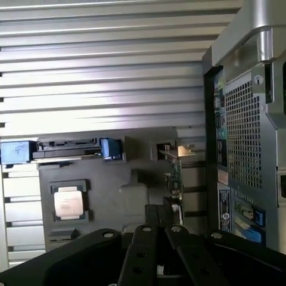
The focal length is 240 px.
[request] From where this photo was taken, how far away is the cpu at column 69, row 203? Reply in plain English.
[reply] Around 338 mm.
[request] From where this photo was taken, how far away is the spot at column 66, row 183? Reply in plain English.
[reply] Around 343 mm.
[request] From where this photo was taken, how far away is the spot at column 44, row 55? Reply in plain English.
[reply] Around 356 mm.
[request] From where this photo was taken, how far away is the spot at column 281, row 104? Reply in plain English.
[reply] Around 216 mm.
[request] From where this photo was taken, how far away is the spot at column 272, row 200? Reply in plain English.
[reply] Around 209 mm.
